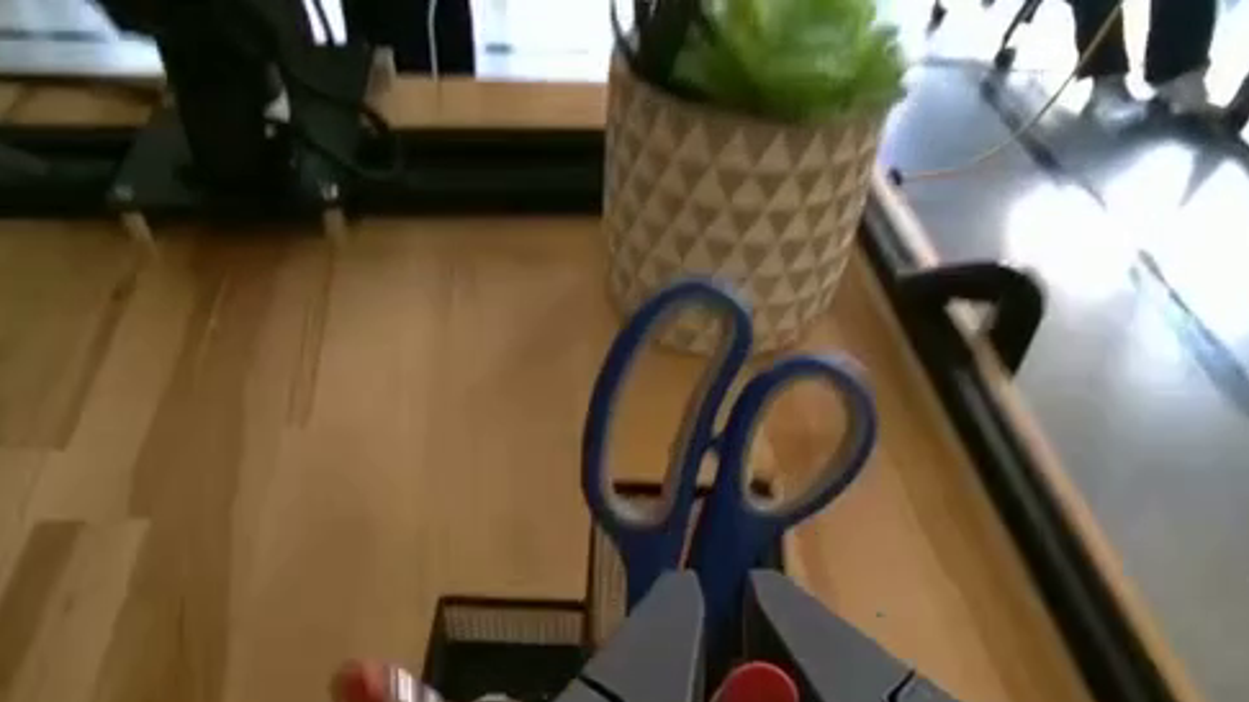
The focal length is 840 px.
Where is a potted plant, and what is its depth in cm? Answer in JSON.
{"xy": [759, 81], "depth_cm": 32.9}
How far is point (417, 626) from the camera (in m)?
0.312
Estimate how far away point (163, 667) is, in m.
0.293
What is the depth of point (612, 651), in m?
0.081
